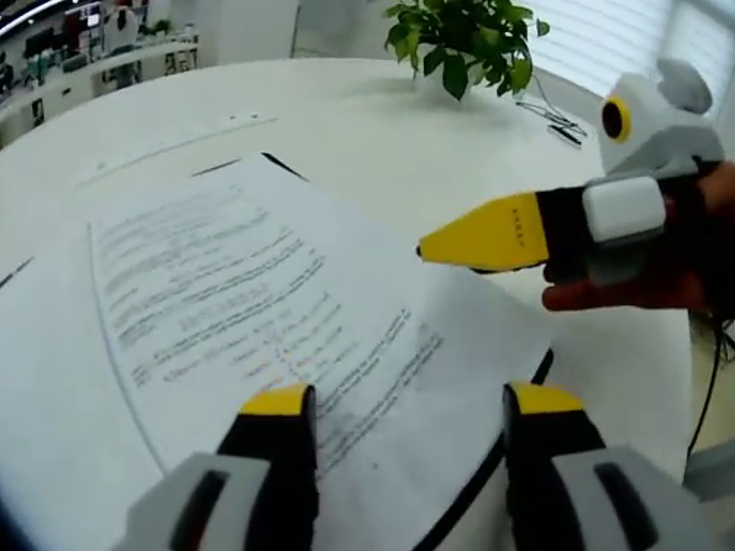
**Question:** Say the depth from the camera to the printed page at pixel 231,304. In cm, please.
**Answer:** It's roughly 15.6cm from the lens.

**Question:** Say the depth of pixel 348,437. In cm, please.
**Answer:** It's roughly 11.7cm from the lens.

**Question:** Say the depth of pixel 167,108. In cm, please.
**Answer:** It's roughly 39.7cm from the lens.

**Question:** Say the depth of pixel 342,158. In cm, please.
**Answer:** It's roughly 31.2cm from the lens.

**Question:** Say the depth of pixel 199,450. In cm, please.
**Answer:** It's roughly 10.1cm from the lens.

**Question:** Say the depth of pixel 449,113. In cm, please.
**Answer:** It's roughly 53.5cm from the lens.

